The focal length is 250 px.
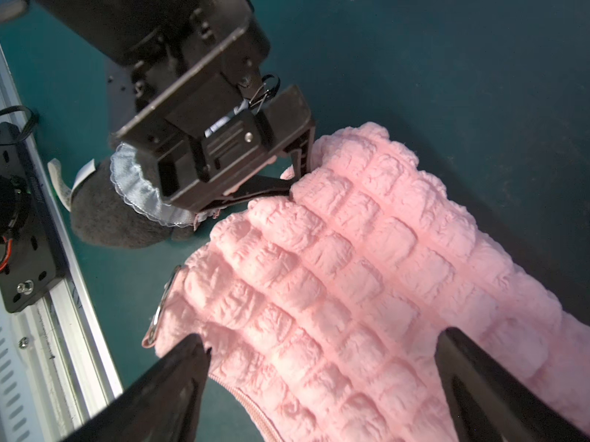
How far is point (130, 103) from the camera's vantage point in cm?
10.2

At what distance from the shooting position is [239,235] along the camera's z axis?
0.141 m

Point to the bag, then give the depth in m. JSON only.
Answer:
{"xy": [344, 287], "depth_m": 0.136}

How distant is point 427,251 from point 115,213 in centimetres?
19.9

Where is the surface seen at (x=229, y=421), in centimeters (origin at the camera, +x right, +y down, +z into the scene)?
(-5.1, 14.9, 20.8)

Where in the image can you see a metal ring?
(160, 309)

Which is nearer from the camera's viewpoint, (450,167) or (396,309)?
(396,309)

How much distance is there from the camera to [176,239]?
23.4 centimetres

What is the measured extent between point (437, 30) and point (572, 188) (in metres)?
0.150

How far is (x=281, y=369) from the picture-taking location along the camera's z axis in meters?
0.136

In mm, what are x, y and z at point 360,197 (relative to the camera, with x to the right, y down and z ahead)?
(38, -13, 141)

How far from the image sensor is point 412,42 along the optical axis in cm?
19.5

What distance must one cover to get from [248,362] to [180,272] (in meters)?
0.059

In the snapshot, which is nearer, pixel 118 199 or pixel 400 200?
pixel 400 200

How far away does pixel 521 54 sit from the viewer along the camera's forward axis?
0.170 metres

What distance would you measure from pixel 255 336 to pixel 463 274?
116 millimetres

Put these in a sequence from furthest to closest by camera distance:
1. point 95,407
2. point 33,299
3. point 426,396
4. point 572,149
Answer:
point 33,299
point 95,407
point 572,149
point 426,396

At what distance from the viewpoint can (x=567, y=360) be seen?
4.45 inches

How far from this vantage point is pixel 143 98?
102 millimetres
